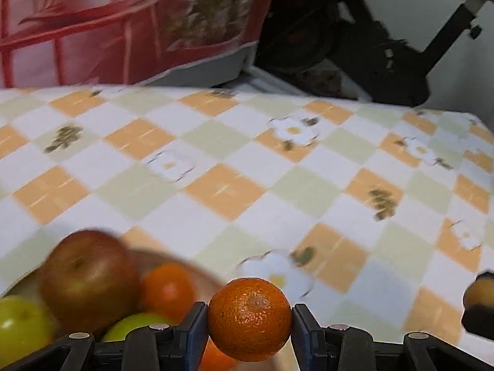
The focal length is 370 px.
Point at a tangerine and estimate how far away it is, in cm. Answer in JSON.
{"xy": [248, 317], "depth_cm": 14.3}
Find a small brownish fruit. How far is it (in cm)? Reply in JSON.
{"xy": [88, 279], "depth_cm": 18.3}
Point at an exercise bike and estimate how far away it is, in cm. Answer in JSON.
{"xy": [307, 29], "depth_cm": 120.1}
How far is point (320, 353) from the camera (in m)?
0.108
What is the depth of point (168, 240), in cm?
28.2
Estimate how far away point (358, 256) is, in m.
0.306
